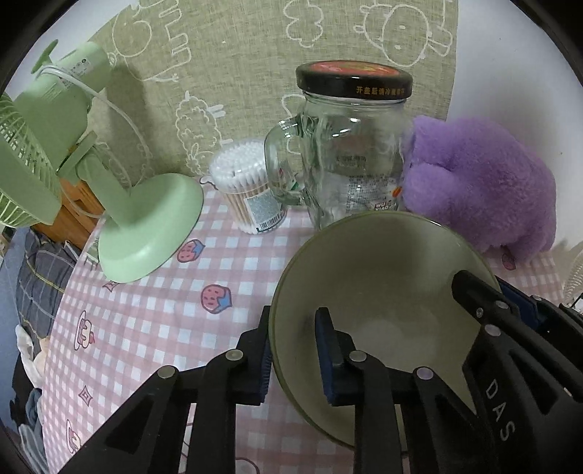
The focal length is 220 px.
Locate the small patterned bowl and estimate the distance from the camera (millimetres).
The camera can't see the small patterned bowl from here.

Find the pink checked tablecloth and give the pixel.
(153, 321)

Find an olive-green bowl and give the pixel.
(379, 277)

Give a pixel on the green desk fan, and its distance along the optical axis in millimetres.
(120, 218), 210mm

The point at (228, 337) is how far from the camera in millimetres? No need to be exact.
Roughly 160mm.

